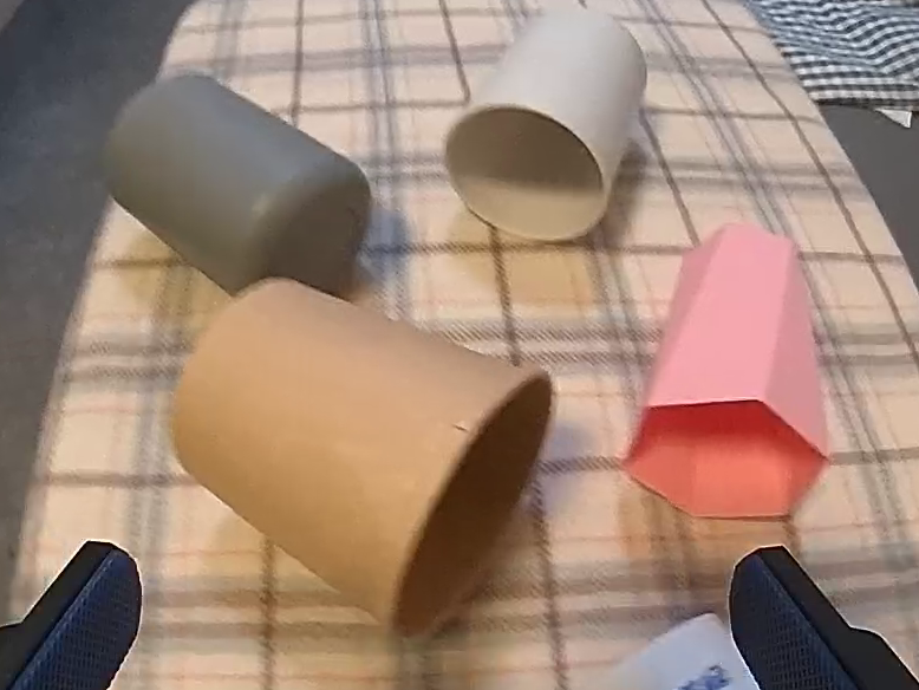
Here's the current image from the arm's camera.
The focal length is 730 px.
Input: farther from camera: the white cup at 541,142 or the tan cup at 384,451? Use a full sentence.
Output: Comparing the tan cup at 384,451 and the white cup at 541,142, the more distant object is the white cup.
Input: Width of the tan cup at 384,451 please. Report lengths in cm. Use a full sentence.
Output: To grasp the tan cup at 384,451, the gripper must open about 6.9 centimetres.
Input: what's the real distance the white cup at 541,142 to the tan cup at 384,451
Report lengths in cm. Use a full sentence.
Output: The actual distance between the white cup at 541,142 and the tan cup at 384,451 is close to 19.4 centimetres.
